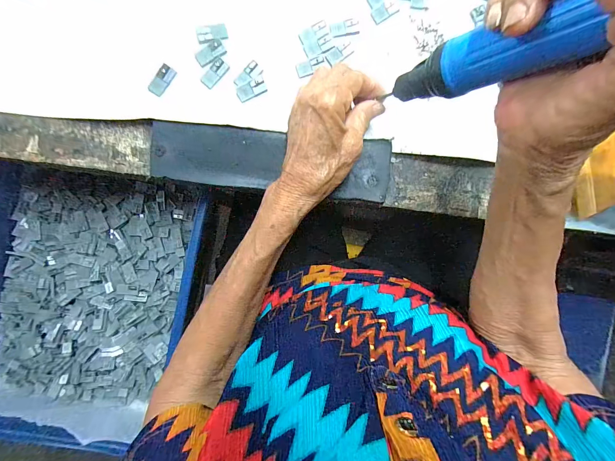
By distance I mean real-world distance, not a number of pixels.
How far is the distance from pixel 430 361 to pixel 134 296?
39.0 cm

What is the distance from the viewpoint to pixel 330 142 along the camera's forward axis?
0.691 ft

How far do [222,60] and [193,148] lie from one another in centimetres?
8.6

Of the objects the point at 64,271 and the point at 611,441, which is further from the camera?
the point at 64,271

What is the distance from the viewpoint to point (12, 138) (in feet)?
0.846

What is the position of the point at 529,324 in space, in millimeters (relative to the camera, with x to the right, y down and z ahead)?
(169, 72, 224)

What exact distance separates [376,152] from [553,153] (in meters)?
0.140

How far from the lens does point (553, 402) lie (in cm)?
19.1

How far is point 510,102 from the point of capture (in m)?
0.161

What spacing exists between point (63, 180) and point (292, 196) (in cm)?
38.2

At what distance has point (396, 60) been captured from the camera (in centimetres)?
28.2

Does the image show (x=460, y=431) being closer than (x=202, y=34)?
Yes

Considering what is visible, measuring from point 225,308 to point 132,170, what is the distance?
5.94 inches

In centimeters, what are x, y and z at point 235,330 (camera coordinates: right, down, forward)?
(-6.1, 8.4, 24.7)

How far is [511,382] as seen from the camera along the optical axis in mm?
222

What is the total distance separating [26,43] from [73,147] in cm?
10.9

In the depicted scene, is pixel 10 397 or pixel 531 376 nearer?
pixel 531 376

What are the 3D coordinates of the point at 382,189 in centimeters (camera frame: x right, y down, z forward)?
(7.0, -3.8, 27.3)

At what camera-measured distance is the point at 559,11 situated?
12.6 cm

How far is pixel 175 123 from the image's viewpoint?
26.1 centimetres

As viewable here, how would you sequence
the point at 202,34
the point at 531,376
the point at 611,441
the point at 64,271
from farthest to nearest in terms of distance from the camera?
1. the point at 64,271
2. the point at 202,34
3. the point at 531,376
4. the point at 611,441

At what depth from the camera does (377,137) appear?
0.279 m

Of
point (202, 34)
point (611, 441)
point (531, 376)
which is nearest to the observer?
point (611, 441)
